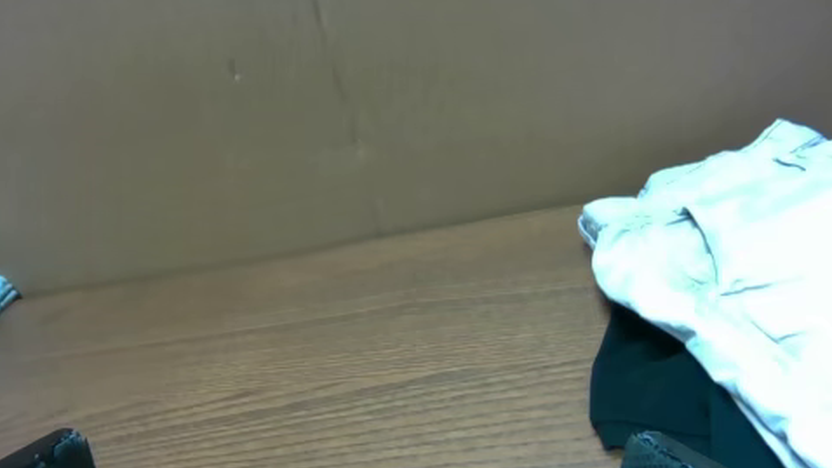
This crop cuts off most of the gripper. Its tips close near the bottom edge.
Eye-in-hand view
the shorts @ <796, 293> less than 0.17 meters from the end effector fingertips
no

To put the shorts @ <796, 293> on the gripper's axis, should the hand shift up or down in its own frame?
down

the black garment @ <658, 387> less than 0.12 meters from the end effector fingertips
no

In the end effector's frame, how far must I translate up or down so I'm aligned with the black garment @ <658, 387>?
down 0.130 meters

